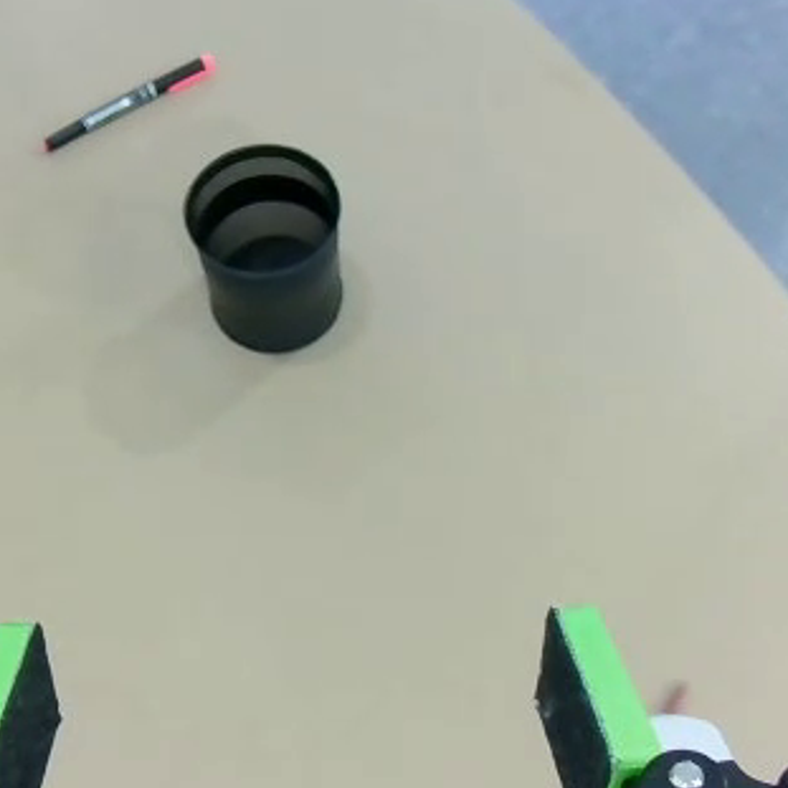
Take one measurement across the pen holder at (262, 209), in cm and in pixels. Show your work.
Physical size ≈ 11.9 cm
Opposite edges: (260, 145), (266, 350)
Apparent size = √((266 − 260)² + (350 − 145)²) = 205 px
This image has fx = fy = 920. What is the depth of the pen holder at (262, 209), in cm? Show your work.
Depth = focal length × physical size / apparent size = 920 × 11.9 / 205 = 53.4 cm
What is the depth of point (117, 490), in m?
0.525
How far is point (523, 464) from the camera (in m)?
0.513
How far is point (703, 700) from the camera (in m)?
0.452
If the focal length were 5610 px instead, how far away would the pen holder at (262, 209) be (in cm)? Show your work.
Depth = focal length × physical size / apparent size = 5610 × 11.9 / 205 = 325.7 cm
